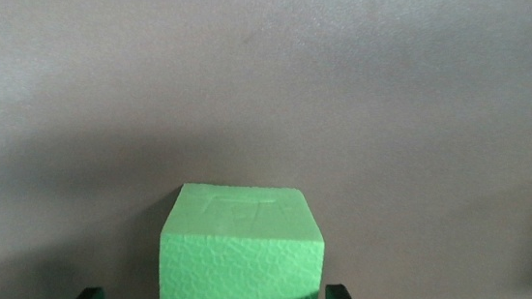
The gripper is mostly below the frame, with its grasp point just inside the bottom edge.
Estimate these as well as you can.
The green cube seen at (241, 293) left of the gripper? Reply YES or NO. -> NO.
